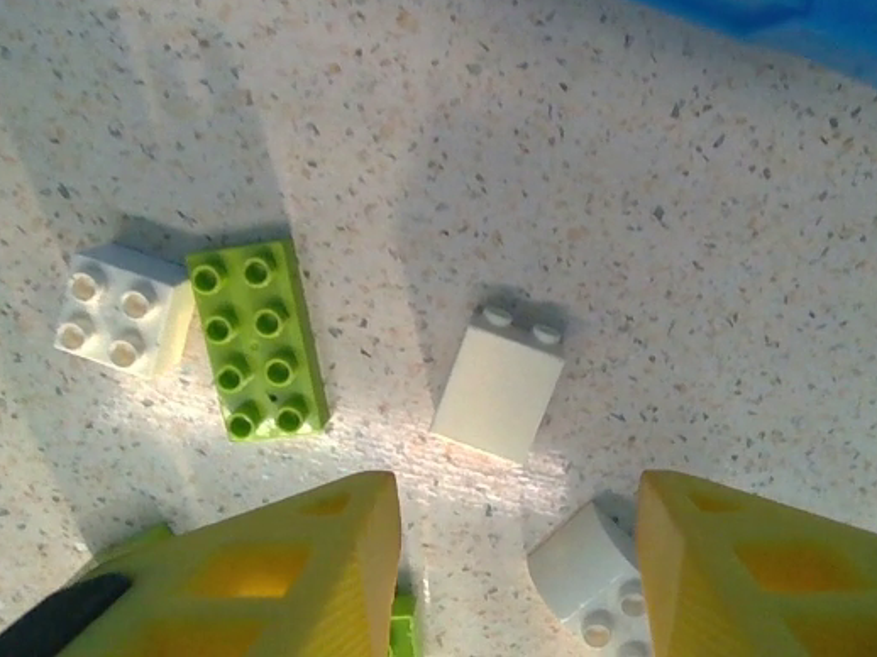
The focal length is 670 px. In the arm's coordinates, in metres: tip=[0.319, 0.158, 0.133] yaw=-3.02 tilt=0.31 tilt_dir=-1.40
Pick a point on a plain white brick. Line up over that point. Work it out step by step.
Plain white brick: pixel (500, 388)
Going straight down, the gripper lands at: (522, 311)
Offset right in the image ≈ -0.007 m
Offset up in the image ≈ -0.021 m
Image right, in the arm's axes = (cos(yaw), sin(yaw)) = (cos(-3.02), sin(-3.02)) = (-0.993, -0.121)
Image up, in the arm's axes = (-sin(yaw), cos(yaw)) = (0.121, -0.993)
Move = offset right × image right + offset up × image up = -0.007 × (-0.993, -0.121) + (-0.021) × (0.121, -0.993) = (0.004, 0.022) m
New position = tip + move = (0.319, 0.158) + (0.004, 0.022) = (0.323, 0.180) m
Distance to move = √(0.004² + 0.022²) = 0.022 m
Lined up already (within 0.02 m)? 0.022 ≥ 0.02, so no
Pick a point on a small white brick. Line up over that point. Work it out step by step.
Small white brick: pixel (117, 307)
Going straight down, the gripper lands at: (522, 311)
Offset right in the image ≈ -0.121 m
Offset up in the image ≈ 0.007 m
Image right, in the arm's axes = (cos(yaw), sin(yaw)) = (cos(-3.02), sin(-3.02)) = (-0.993, -0.121)
Image up, in the arm's axes = (-sin(yaw), cos(yaw)) = (0.121, -0.993)
Move = offset right × image right + offset up × image up = -0.121 × (-0.993, -0.121) + 0.007 × (0.121, -0.993) = (0.121, 0.008) m
New position = tip + move = (0.319, 0.158) + (0.121, 0.008) = (0.440, 0.166) m
Distance to move = √(0.121² + 0.008²) = 0.121 m
Lined up already (within 0.02 m)? 0.121 ≥ 0.02, so no
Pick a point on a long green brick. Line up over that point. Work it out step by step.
Long green brick: pixel (256, 337)
Going straight down, the gripper lands at: (522, 311)
Offset right in the image ≈ -0.083 m
Offset up in the image ≈ -0.006 m
Image right, in the arm's axes = (cos(yaw), sin(yaw)) = (cos(-3.02), sin(-3.02)) = (-0.993, -0.121)
Image up, in the arm's axes = (-sin(yaw), cos(yaw)) = (0.121, -0.993)
Move = offset right × image right + offset up × image up = -0.083 × (-0.993, -0.121) + (-0.006) × (0.121, -0.993) = (0.082, 0.016) m
New position = tip + move = (0.319, 0.158) + (0.082, 0.016) = (0.401, 0.174) m
Distance to move = √(0.082² + 0.016²) = 0.084 m
Lined up already (within 0.02 m)? 0.084 ≥ 0.02, so no
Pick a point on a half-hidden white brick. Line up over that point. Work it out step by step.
Half-hidden white brick: pixel (588, 574)
Going straight down, the gripper lands at: (522, 311)
Offset right in the image ≈ 0.020 m
Offset up in the image ≈ -0.085 m
Image right, in the arm's axes = (cos(yaw), sin(yaw)) = (cos(-3.02), sin(-3.02)) = (-0.993, -0.121)
Image up, in the arm's axes = (-sin(yaw), cos(yaw)) = (0.121, -0.993)
Move = offset right × image right + offset up × image up = 0.020 × (-0.993, -0.121) + (-0.085) × (0.121, -0.993) = (-0.030, 0.082) m
New position = tip + move = (0.319, 0.158) + (-0.030, 0.082) = (0.289, 0.240) m
Distance to move = √((-0.030)² + 0.082²) = 0.087 m
Lined up already (within 0.02 m)? 0.087 ≥ 0.02, so no
